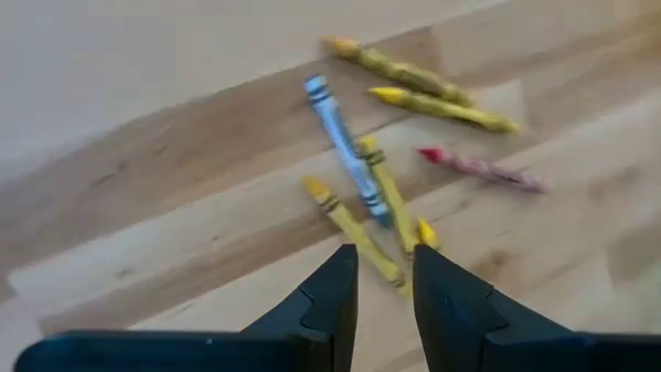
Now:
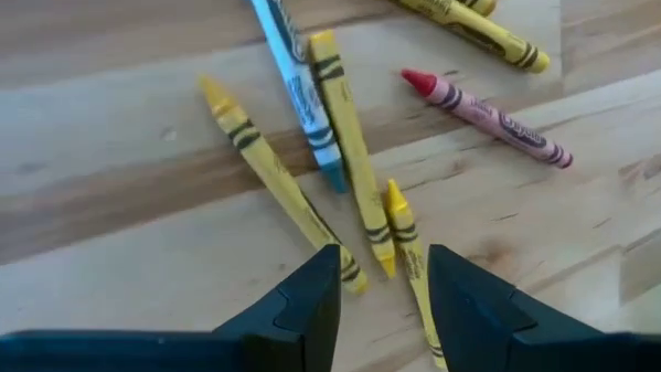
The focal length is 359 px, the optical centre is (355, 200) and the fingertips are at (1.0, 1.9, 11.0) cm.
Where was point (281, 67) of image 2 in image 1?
[347, 162]
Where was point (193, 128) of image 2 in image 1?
[300, 203]
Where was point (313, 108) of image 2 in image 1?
[368, 182]
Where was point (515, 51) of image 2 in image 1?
[491, 124]
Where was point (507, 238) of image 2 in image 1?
[509, 248]
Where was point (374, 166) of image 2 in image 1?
[409, 210]
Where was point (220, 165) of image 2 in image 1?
[316, 222]
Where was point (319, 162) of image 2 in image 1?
[374, 214]
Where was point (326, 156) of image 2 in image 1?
[378, 209]
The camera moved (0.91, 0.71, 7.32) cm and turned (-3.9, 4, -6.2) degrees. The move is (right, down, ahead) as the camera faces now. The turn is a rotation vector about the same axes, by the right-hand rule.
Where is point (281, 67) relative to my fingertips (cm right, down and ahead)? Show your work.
Same point in image 1: (347, 162)
Lens distortion: small
Without the rotation = (347, 162) rotated by (3.9, -4, 6.2) degrees = (327, 135)
Parallax in y = 135 - 67 = 68 px
Pixels from centre = 135 - 200 = -65 px
Depth = (focal length * move down - pixels from centre * move ahead) / parallax = (359 * 0.71 - (-65) * 7.32) / 68 = (254.89 - (-475.8)) / 68 = 730.69 / 68 = 10.7 cm
Right of the camera = (x - centre x) * depth / focal length = (281 - 355) * 10.7 / 359 = -2.2 cm
Down from the camera = (y - centre y) * depth / focal length = (67 - 200) * 10.7 / 359 = -4.0 cm
Offset = (right, down, depth) - fingertips = (-2.2, -4.0, 10.7) - (1.0, 1.9, 11.0) = (-3.2, -5.9, -0.3) cm
Between the fingers? no
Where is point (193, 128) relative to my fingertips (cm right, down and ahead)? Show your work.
Same point in image 1: (300, 203)
Lens distortion: small
Without the rotation = (300, 203) rotated by (3.9, -4, 6.2) degrees = (275, 171)
Parallax in x = 275 - 193 = 82 px
Pixels from centre = 275 - 355 = -80 px
Depth = (focal length * move right - pixels from centre * move ahead) / parallax = (359 * 0.91 - (-80) * 7.32) / 82 = (326.69 - (-585.6)) / 82 = 912.29 / 82 = 11.1 cm
Right of the camera = (x - centre x) * depth / focal length = (193 - 355) * 11.1 / 359 = -5.0 cm
Down from the camera = (y - centre y) * depth / focal length = (128 - 200) * 11.1 / 359 = -2.2 cm
Offset = (right, down, depth) - fingertips = (-5.0, -2.2, 11.1) - (1.0, 1.9, 11.0) = (-6.0, -4.1, 0.1) cm
Between the fingers? no
